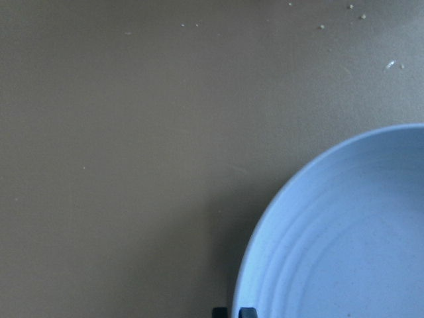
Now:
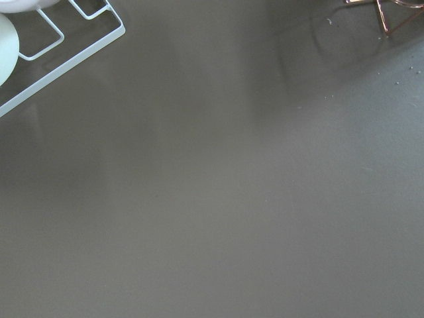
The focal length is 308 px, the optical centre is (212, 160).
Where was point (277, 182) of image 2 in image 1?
[51, 166]
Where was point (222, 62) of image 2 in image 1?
out of view
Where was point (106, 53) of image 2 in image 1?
out of view
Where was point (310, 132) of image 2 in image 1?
[141, 82]
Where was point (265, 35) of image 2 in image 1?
out of view
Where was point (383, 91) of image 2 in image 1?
[294, 36]
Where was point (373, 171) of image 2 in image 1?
[250, 177]
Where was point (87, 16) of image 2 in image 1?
out of view
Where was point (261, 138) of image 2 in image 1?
[39, 75]
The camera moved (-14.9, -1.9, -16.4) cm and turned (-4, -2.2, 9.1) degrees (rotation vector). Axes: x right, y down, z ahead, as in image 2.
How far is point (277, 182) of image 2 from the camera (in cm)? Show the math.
Match in image 1: (51, 166)
Lens distortion: small
Corrected for the turn = (51, 166) rotated by (4, 2.2, -9.1) degrees = (67, 169)
Shift in x = 67 - 277 = -210 px
Pixels from centre = 67 - 212 = -145 px
Depth = (focal length · move right - pixels from centre · move ahead) / shift = (308 · (-14.9) - (-145) · (-16.4)) / (-210) = (-4589.2 - 2378) / (-210) = -6967.2 / (-210) = 33.2 cm
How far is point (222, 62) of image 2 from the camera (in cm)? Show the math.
Match in image 1: out of view, so can't triangulate
Depth by eye ≈ 33.6 cm
